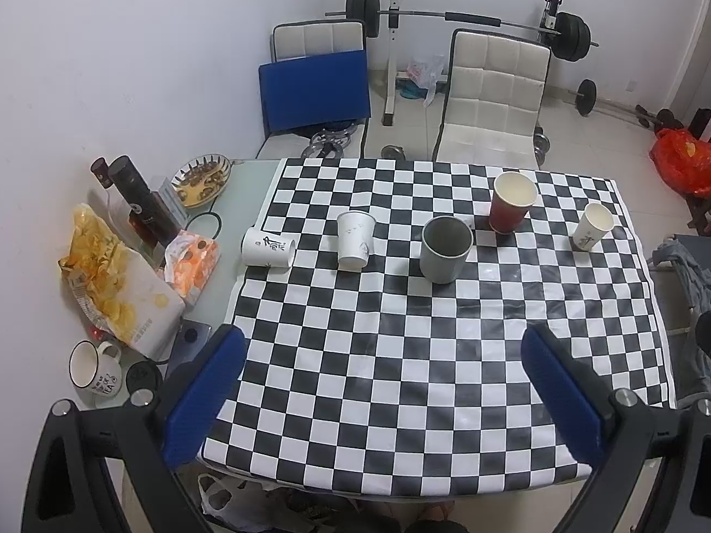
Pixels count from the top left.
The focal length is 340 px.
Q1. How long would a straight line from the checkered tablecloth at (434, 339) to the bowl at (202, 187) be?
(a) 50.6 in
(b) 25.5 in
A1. (b)

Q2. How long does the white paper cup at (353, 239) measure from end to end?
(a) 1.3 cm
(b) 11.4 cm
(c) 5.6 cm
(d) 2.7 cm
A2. (b)

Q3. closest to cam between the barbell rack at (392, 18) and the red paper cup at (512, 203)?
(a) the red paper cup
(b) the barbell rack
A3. (a)

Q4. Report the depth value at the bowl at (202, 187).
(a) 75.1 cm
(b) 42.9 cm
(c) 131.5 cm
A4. (a)

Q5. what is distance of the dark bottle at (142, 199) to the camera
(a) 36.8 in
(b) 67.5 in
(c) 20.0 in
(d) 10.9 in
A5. (c)

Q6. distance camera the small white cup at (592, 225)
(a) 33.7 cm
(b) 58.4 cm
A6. (b)

